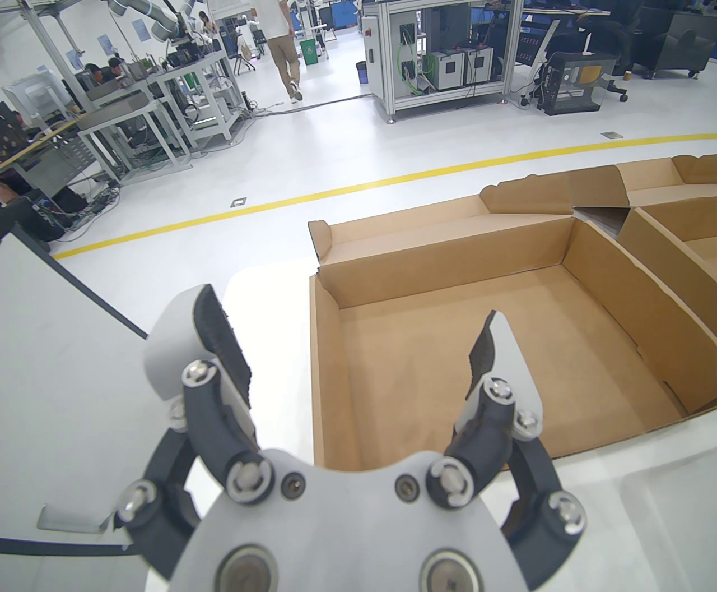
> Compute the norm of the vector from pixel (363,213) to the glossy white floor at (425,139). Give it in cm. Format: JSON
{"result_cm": 119.4}
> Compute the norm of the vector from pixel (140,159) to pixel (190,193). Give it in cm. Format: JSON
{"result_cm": 161.2}
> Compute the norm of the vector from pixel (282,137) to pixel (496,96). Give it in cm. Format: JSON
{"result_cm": 235.0}
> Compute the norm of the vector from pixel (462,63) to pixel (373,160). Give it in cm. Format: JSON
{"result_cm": 130.4}
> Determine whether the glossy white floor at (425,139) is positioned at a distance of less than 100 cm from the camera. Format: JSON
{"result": false}
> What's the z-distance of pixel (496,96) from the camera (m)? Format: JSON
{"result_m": 2.693}
